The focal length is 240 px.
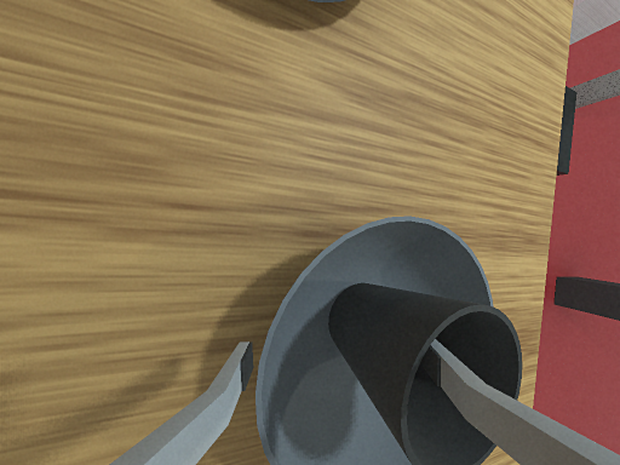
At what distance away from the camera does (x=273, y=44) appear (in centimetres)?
16.0

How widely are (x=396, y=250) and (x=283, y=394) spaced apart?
12.5cm

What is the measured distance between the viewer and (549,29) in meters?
0.276

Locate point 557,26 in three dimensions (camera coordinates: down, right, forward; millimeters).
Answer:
(-247, 297, 282)

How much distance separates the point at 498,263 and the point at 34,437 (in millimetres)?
387

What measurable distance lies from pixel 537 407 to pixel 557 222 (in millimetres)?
1495

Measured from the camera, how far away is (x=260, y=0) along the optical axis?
0.510ft

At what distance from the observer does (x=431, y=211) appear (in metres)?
0.221

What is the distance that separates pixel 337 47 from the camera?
0.177 meters

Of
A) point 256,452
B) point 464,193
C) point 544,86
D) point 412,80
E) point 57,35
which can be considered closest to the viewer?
point 57,35

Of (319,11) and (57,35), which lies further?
(319,11)

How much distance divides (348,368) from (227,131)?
198mm

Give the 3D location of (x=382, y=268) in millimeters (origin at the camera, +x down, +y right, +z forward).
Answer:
(29, 59, 193)

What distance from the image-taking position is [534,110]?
10.75 inches

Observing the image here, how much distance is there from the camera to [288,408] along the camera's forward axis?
0.488 feet

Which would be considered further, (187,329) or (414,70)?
(414,70)

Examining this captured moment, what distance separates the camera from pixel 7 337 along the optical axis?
118mm
